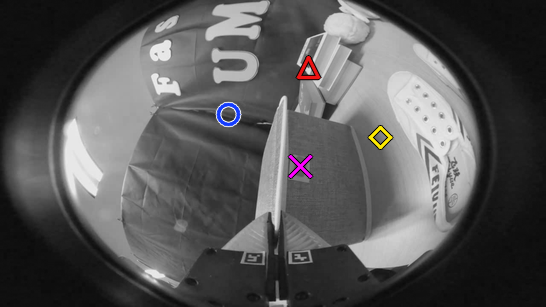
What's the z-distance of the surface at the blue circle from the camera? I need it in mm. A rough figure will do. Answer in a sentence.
The surface at the blue circle has a depth from the camera of 1062 mm.
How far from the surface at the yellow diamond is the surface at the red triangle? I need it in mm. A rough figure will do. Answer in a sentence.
The straight-line distance between the surface at the red triangle and the surface at the yellow diamond is 309 mm.
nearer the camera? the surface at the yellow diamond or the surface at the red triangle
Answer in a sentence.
Of the surface at the red triangle and the surface at the yellow diamond, the one nearer the lens is the surface at the yellow diamond.
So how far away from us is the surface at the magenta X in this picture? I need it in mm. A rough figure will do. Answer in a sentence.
Along the camera's viewing axis, the surface at the magenta X is 180 mm out.
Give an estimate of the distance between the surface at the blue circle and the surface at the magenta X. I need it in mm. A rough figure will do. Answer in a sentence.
The segment joining the surface at the blue circle and the surface at the magenta X has a length of 1072 mm.
